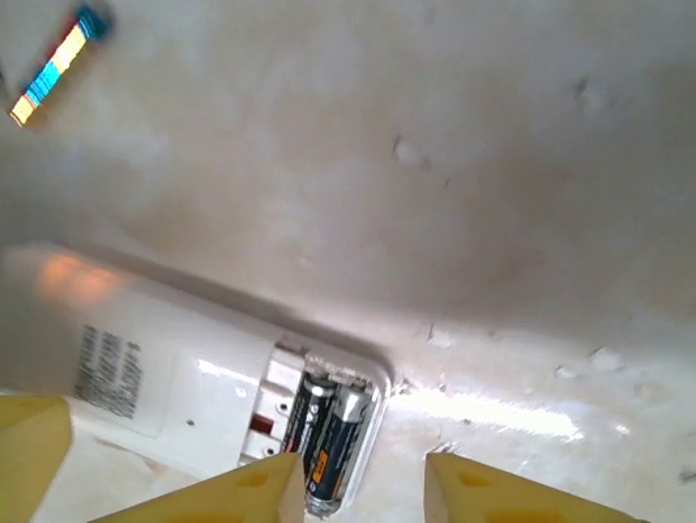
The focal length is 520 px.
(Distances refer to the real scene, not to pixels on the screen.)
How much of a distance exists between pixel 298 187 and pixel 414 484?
100mm

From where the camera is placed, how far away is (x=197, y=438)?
0.501 ft

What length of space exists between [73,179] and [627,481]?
0.197 m

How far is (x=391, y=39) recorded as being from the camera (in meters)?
0.143

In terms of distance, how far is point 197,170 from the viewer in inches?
6.30

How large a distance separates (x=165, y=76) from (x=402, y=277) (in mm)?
94

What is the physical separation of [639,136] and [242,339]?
0.399 feet

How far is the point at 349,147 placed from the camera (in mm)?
150

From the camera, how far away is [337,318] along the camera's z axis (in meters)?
0.158

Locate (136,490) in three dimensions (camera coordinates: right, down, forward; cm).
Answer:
(-7.6, 8.3, 18.2)

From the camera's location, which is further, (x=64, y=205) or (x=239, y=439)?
(x=64, y=205)

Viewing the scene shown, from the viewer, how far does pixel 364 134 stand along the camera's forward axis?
0.488 feet

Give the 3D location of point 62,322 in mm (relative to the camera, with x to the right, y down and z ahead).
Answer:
(-87, 19, 158)

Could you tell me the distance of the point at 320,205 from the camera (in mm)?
154

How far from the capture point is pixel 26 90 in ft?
0.522

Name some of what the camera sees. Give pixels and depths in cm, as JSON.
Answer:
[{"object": "short rod", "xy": [58, 50], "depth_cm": 15.4}]

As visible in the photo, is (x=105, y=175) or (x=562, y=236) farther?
(x=105, y=175)
